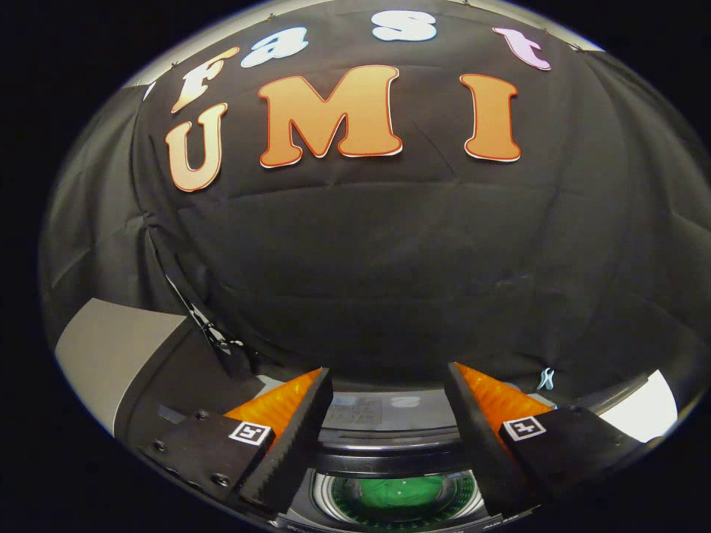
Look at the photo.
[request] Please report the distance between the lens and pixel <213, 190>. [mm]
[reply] 688
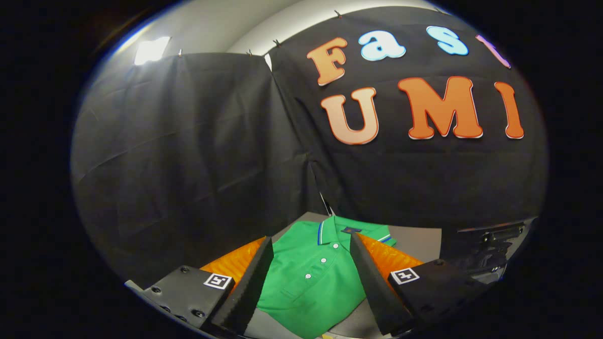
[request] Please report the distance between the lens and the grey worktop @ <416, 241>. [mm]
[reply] 257
